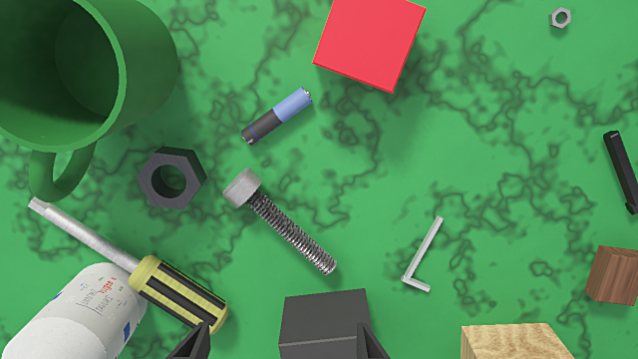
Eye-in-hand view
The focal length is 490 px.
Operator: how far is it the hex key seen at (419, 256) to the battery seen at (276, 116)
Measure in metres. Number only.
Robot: 0.124
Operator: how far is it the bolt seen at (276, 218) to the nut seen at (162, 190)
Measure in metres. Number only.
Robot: 0.069
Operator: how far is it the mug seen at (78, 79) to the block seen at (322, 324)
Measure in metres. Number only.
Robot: 0.197
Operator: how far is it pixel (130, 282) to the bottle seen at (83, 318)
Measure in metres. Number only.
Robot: 0.038
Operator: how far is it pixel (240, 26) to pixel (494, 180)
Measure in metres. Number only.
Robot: 0.174
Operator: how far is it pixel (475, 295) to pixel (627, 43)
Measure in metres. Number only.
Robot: 0.173
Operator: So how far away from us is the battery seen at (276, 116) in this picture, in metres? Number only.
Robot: 0.275
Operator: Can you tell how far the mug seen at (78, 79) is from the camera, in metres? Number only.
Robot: 0.276
